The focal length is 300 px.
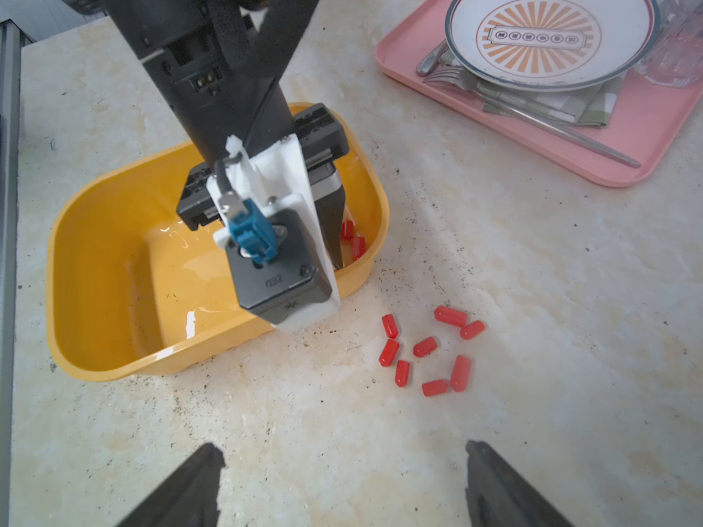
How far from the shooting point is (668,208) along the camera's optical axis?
0.265m

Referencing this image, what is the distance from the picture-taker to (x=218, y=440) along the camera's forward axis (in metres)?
0.215

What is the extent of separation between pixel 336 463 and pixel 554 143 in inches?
13.09

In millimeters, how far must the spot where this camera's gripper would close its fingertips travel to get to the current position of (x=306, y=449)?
141

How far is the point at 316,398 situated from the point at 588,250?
0.834 ft

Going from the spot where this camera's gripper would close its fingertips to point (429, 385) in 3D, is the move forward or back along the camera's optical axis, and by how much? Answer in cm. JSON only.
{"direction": "forward", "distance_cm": 12.3}

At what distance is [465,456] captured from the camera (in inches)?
7.93

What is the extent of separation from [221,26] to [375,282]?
18.7cm

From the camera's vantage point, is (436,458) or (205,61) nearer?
(205,61)

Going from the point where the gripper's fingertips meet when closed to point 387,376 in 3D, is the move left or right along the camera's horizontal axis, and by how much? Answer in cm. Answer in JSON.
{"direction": "right", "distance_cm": 2.9}

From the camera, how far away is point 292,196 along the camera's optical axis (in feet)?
0.438

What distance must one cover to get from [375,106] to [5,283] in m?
0.411

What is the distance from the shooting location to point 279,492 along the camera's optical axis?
7.86 inches

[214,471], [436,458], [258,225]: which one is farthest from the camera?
[436,458]

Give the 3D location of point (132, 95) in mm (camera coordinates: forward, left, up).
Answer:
(382, 281, 201)

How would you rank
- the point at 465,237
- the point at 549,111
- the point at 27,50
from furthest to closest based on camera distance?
1. the point at 27,50
2. the point at 549,111
3. the point at 465,237

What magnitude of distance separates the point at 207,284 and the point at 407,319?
0.587ft

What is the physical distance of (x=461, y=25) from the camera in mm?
342

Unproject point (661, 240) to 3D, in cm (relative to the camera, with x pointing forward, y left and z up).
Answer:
(25.4, -26.1, 1.8)

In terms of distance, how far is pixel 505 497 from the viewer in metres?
0.069

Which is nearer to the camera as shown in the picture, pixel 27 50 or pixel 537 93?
pixel 537 93

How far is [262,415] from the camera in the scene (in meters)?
0.220

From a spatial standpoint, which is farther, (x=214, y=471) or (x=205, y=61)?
(x=205, y=61)

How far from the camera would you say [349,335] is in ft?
0.788

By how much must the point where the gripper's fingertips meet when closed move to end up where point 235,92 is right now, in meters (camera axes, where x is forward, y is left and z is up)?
(0.039, 0.050, 0.124)

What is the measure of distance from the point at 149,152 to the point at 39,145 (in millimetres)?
149

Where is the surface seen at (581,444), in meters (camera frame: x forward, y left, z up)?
(0.200, -0.158, -0.116)
